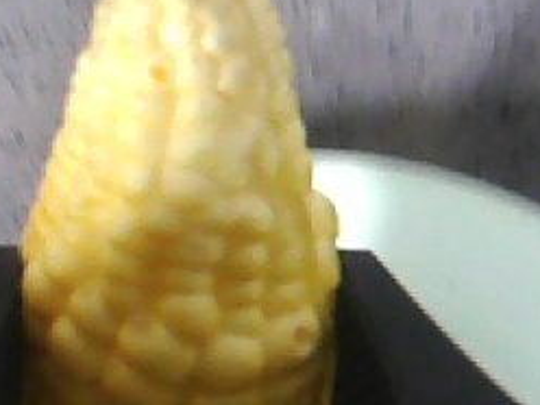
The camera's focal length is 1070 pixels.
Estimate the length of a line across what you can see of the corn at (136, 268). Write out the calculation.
Real size ≈ 3.0 cm
Edges: (27, 268), (336, 268)
Size in the image = 336 - 27 = 309 px
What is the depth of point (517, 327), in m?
0.213
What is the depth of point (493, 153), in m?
0.229
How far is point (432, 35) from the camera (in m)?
0.236
